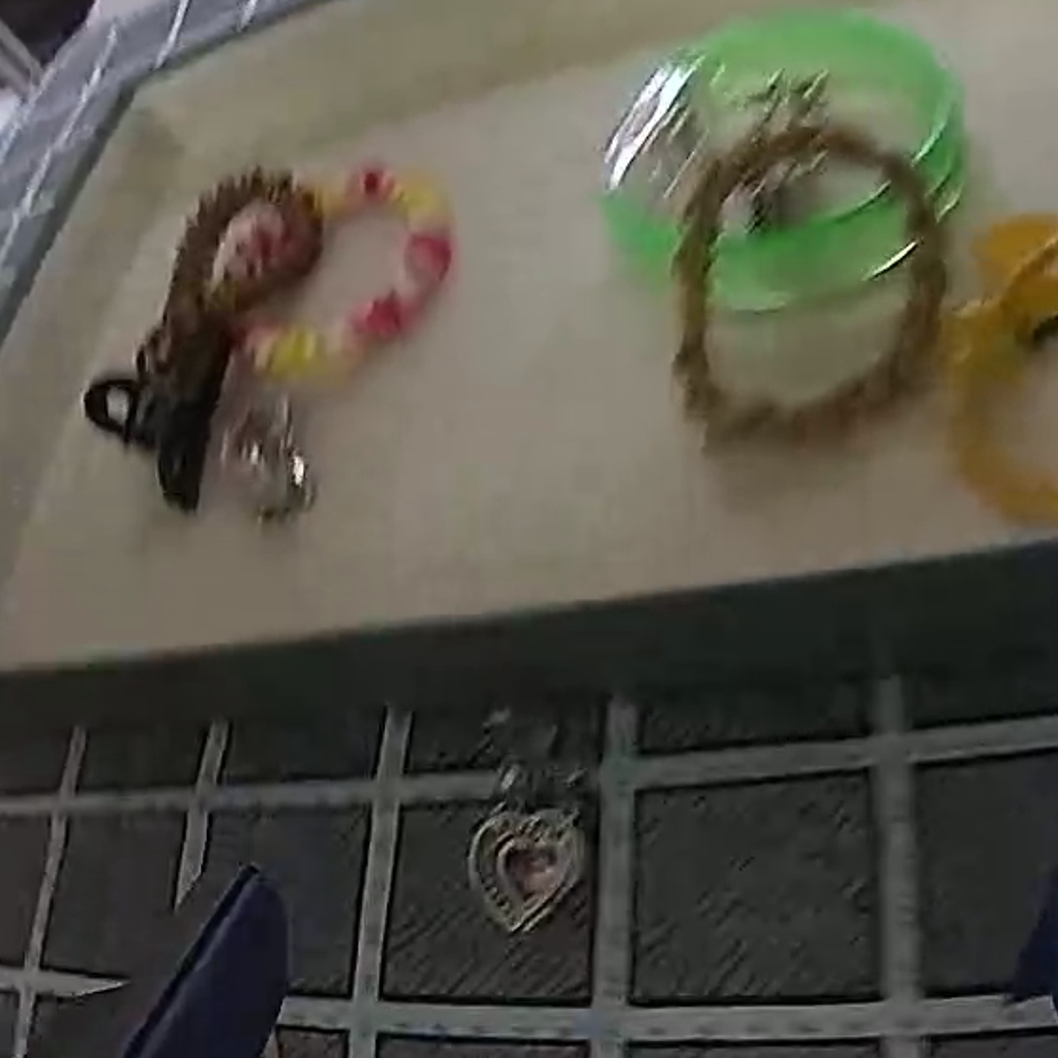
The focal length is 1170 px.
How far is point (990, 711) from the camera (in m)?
0.165
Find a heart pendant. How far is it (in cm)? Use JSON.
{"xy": [529, 857], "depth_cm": 18.0}
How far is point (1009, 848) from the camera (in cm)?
15.5
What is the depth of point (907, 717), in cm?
16.9
